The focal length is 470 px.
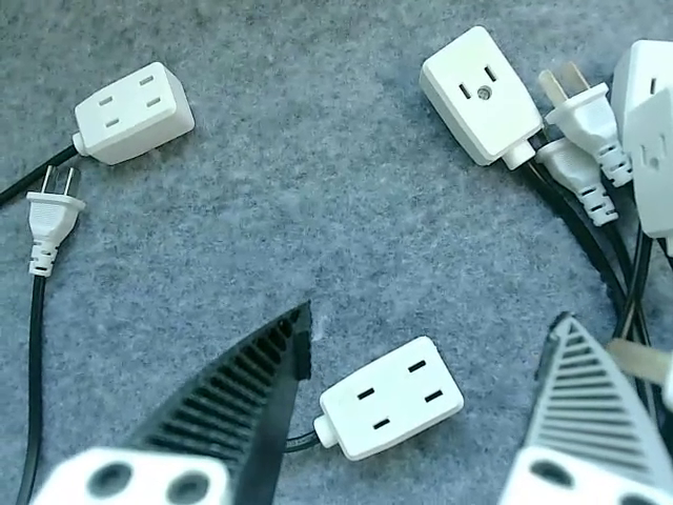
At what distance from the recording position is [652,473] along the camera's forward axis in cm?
7.2

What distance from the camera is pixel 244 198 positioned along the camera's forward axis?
0.216 m

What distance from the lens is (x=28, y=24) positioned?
258mm

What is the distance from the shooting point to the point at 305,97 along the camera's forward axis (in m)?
0.220

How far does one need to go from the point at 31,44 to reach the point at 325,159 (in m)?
0.179

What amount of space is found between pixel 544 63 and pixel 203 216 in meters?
0.163

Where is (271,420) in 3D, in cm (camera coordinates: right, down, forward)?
(-1.3, 3.3, 9.5)

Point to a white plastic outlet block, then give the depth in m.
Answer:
(392, 398), 0.172 m

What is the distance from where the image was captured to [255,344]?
0.110 metres

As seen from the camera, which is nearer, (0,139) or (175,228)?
(175,228)

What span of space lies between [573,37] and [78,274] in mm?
245

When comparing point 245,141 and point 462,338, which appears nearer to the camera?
point 462,338

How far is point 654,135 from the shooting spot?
0.153 m

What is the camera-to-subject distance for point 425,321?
19.3 cm

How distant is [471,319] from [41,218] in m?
0.199

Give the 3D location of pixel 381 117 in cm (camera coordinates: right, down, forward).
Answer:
(2.0, -6.1, 21.2)

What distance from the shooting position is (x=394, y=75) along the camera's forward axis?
0.704 ft

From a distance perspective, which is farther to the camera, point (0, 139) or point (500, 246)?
point (0, 139)
